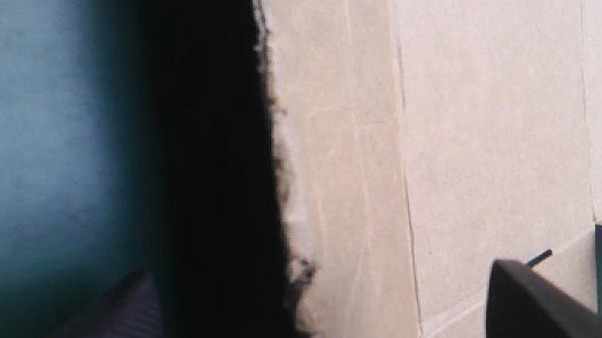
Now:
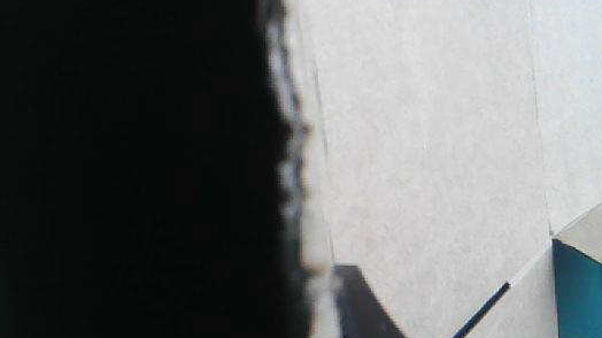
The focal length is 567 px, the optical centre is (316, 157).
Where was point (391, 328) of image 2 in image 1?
on the gripper
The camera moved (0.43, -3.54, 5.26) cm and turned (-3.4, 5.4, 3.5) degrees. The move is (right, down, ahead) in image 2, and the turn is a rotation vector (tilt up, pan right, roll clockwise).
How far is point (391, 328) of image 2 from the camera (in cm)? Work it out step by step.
Match in image 1: it moves with the camera, so can't triangulate
Estimated depth ~ 8.9 cm
